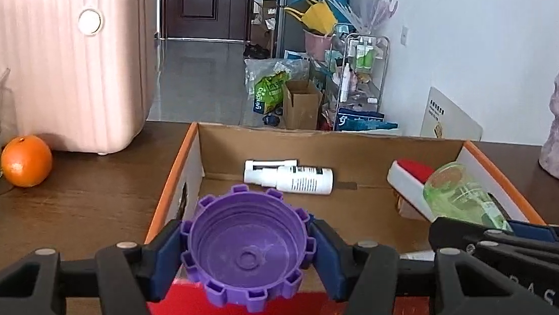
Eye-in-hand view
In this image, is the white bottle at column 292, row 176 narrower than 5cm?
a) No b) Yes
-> b) Yes
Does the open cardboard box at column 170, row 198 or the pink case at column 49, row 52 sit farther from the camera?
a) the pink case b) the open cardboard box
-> a) the pink case
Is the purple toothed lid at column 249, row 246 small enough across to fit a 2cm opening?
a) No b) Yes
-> a) No
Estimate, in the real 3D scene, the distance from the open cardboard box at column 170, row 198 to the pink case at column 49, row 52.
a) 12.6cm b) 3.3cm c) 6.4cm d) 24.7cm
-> d) 24.7cm
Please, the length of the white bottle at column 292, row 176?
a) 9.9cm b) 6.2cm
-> a) 9.9cm
